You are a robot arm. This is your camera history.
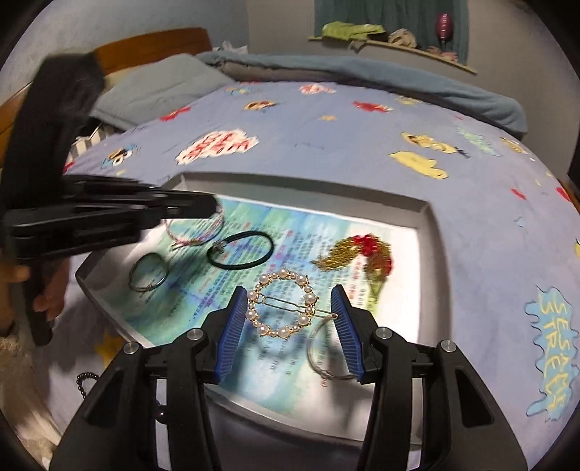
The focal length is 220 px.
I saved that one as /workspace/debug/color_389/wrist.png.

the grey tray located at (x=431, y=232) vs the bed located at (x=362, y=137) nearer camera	The grey tray.
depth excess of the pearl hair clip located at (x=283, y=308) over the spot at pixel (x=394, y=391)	10.5 centimeters.
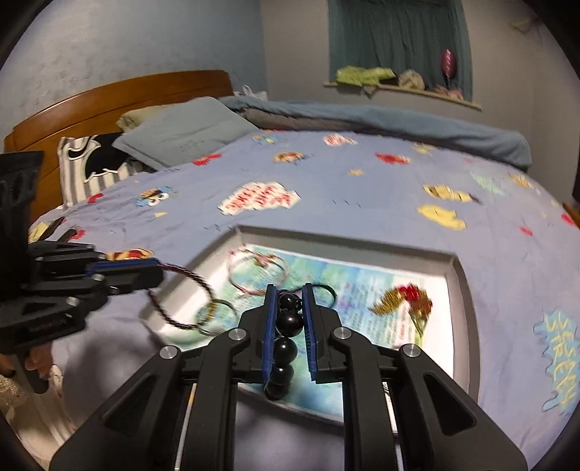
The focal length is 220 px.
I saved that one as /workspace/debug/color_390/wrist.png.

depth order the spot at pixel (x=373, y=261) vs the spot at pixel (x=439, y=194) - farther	The spot at pixel (x=439, y=194).
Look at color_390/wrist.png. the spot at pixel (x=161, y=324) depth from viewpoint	19.8 centimeters.
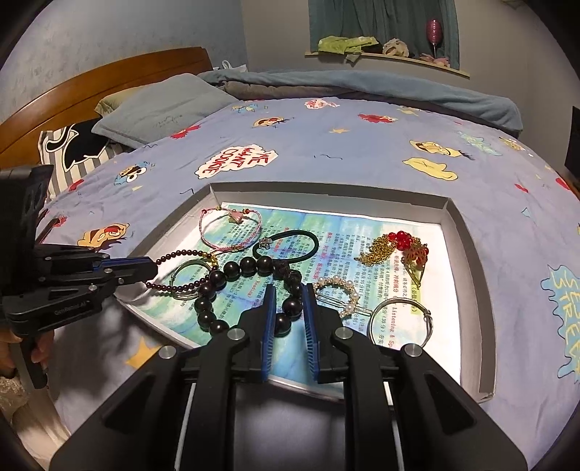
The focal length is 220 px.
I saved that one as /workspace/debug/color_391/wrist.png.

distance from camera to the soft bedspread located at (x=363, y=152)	37.4 centimeters.
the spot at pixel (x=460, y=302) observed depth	12.6 centimeters.
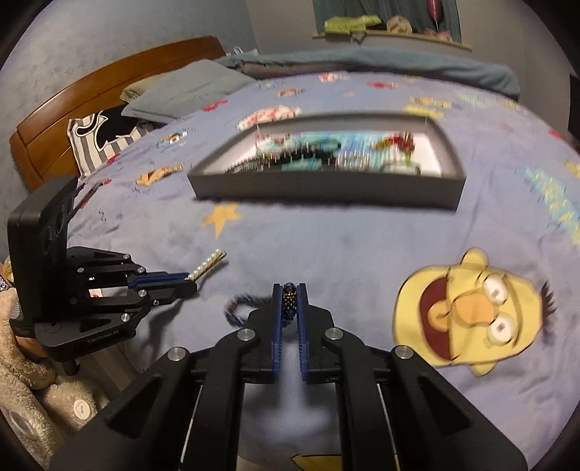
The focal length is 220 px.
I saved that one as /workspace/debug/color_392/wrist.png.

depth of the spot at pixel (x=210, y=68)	97.1 centimeters.
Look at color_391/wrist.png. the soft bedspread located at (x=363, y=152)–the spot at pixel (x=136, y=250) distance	38.6 centimeters.
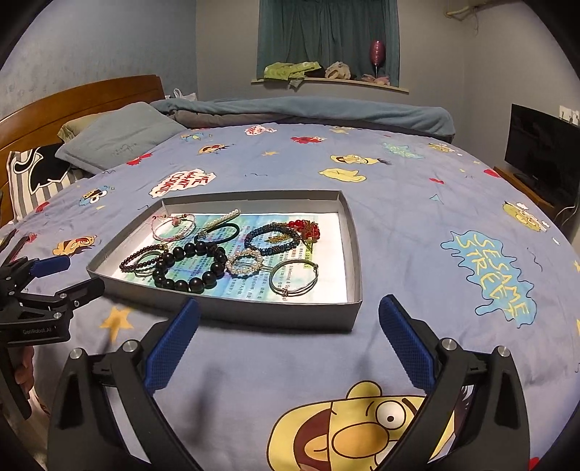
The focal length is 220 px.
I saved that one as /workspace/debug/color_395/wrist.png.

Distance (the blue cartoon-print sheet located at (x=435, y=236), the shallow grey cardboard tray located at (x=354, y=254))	15.3 centimeters.
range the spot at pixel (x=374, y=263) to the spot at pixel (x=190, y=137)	98.5 centimeters.
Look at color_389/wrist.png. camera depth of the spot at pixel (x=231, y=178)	24.0 centimeters.
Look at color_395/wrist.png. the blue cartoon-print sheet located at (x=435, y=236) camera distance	25.0 centimeters.
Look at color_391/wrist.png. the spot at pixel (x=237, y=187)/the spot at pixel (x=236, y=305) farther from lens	The spot at pixel (x=237, y=187).
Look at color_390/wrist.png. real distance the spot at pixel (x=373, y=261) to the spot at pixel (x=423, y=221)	15.6 centimeters.
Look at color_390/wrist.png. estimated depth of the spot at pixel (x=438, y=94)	141.4 centimeters.
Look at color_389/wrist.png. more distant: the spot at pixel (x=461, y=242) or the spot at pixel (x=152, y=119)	The spot at pixel (x=152, y=119).
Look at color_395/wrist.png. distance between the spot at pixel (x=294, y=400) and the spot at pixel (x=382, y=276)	14.1 centimeters.
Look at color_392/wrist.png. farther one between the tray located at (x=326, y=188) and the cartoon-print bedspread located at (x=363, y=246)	The tray.
